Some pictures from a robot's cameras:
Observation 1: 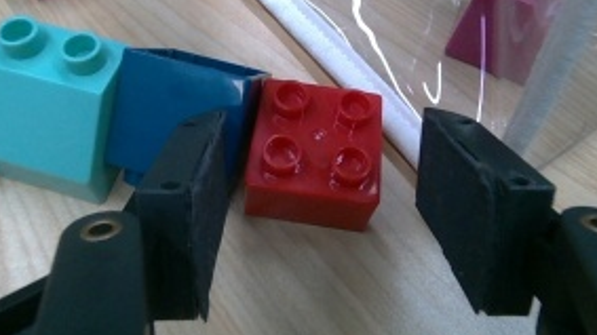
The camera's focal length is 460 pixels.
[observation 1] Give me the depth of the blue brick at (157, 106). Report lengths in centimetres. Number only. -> 10.9
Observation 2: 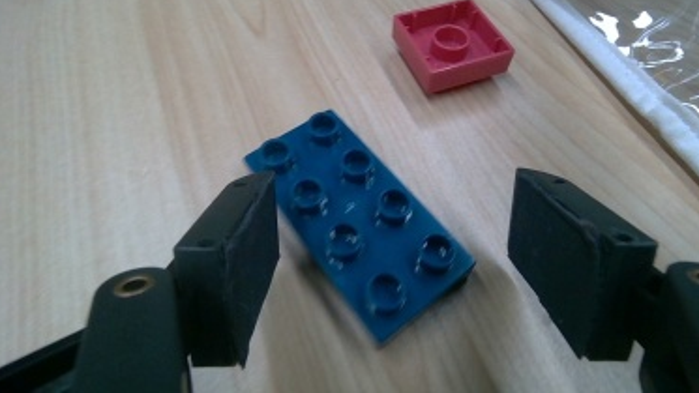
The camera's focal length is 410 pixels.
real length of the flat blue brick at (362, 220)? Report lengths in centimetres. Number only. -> 6.2
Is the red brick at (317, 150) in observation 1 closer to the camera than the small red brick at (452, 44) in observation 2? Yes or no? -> Yes.
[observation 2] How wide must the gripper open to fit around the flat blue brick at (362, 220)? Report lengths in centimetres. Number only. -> 3.1
